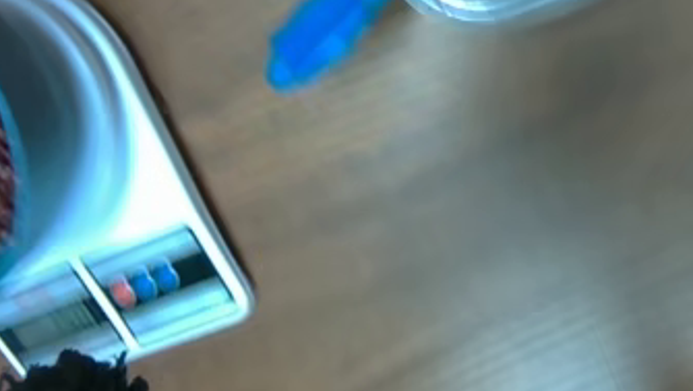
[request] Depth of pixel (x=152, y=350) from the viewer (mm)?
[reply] 406 millimeters
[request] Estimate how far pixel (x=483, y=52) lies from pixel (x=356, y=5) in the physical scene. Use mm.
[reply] 99 millimeters
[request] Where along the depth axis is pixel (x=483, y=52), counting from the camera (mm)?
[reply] 323 millimeters
